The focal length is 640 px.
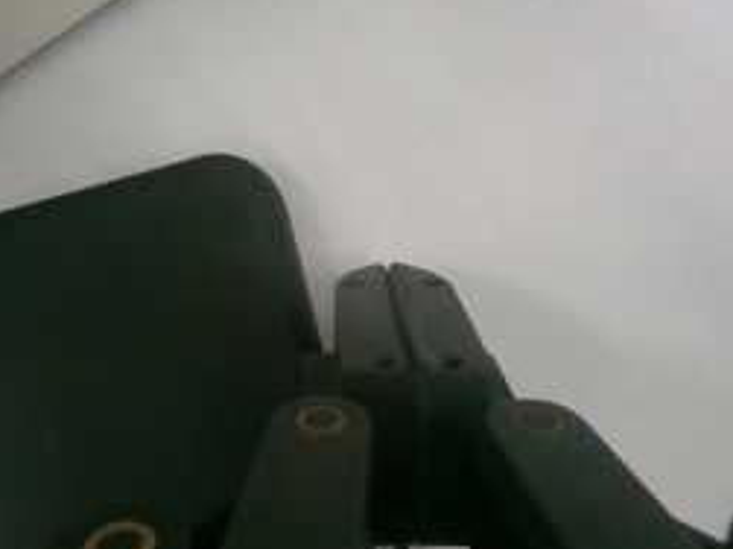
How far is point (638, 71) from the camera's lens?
122mm

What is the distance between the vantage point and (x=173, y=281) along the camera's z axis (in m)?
0.094

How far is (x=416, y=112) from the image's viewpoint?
12.1cm

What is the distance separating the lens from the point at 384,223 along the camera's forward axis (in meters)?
0.117

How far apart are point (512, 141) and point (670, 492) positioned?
2.61 inches

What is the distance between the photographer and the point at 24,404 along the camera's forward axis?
0.354 ft

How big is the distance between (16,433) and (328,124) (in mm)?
78

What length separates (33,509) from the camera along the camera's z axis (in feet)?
0.288

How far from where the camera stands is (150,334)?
93 mm

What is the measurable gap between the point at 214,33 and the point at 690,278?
0.100m

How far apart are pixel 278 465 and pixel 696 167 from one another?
9.6 cm

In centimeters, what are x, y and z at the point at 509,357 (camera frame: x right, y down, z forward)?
(2.5, 1.5, 11.2)

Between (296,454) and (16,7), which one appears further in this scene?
(16,7)

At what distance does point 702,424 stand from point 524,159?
0.055 metres

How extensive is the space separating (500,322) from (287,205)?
4.4cm

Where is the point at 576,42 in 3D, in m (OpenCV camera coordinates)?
(0.040, -0.044, 0.124)

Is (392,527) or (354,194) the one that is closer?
(392,527)

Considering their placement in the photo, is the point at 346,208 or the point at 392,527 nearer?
the point at 392,527

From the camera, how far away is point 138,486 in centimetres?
8.9

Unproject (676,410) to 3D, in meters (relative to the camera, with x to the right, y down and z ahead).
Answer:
(0.052, 0.023, 0.110)

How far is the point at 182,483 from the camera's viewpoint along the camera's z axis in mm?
89
